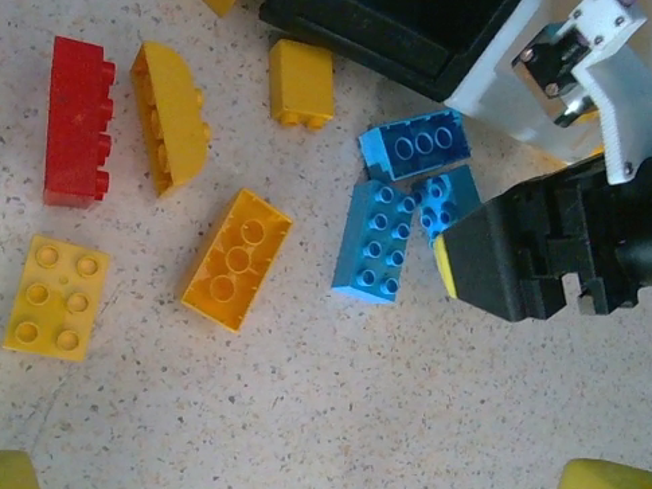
Prompt: Which way must the camera pan, right or left, for the red lego at (79, 118) to leave the frame without ever passing the middle?
Response: right

Prompt: Sliding the camera sideways to get the red lego at (79, 118) out of the shot quickest, which way should it move, left or right?
Response: right

